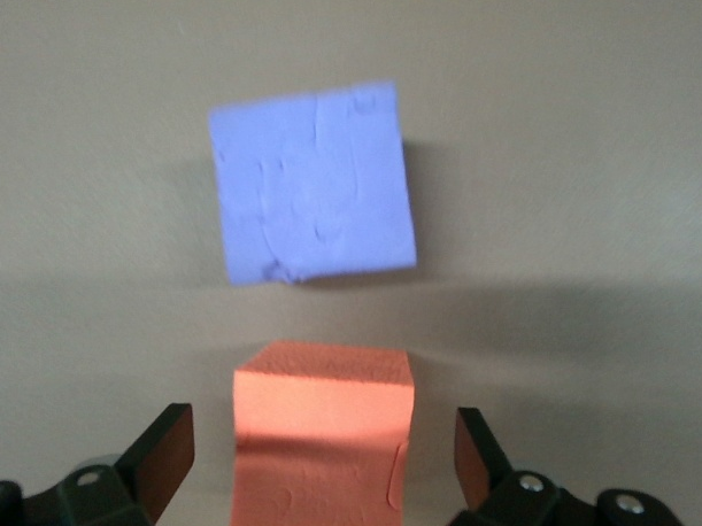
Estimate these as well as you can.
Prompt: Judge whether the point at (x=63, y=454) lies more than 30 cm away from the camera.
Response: Nope

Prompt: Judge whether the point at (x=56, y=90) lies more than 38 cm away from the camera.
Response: Nope

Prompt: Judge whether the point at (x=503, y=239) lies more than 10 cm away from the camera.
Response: Yep

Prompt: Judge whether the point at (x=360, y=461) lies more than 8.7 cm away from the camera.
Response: Yep

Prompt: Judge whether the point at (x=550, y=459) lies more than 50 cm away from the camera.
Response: Nope

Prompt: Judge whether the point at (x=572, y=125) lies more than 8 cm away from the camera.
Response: Yep

